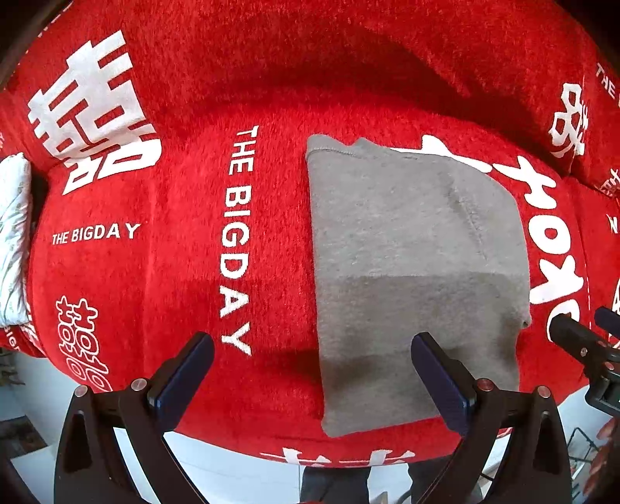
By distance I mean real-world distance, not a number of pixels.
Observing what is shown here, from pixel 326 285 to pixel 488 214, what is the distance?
180 millimetres

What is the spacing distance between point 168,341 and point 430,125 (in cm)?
45.1

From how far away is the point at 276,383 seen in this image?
21.2 cm

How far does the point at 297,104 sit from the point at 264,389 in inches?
13.81

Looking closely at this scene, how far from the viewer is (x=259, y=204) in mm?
253

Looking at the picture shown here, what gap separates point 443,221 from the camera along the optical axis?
190 millimetres

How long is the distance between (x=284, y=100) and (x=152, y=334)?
1.169 feet

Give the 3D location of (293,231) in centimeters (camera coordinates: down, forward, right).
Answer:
(-3.3, 24.0, -1.8)

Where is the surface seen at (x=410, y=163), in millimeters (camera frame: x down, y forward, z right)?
(-103, 217, 102)

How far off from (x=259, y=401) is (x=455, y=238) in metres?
0.25

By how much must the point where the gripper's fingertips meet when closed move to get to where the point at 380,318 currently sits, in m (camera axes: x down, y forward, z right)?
(0.007, 0.042, 0.053)

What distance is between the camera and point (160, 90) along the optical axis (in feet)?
0.76

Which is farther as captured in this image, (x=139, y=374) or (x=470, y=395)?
(x=139, y=374)

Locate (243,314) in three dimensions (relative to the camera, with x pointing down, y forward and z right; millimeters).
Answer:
(50, 226, -66)

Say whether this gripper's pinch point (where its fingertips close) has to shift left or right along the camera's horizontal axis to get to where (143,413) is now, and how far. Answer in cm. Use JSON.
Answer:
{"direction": "left", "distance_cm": 5.1}

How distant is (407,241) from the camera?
18.5cm

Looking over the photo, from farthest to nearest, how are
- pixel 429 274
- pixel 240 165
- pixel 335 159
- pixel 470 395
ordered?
pixel 240 165, pixel 335 159, pixel 429 274, pixel 470 395

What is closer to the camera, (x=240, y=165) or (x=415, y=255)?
(x=415, y=255)

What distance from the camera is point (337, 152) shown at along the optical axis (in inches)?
8.79

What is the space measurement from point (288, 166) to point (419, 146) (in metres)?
0.17

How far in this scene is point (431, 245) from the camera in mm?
183

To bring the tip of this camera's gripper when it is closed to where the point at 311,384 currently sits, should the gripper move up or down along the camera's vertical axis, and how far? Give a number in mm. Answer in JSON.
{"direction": "down", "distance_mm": 81}

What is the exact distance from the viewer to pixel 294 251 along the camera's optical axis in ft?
0.77

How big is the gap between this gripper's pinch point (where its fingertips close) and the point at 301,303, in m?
0.09

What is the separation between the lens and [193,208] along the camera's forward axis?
0.27 metres

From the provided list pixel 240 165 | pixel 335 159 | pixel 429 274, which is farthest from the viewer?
pixel 240 165

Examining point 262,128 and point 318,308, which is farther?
point 262,128
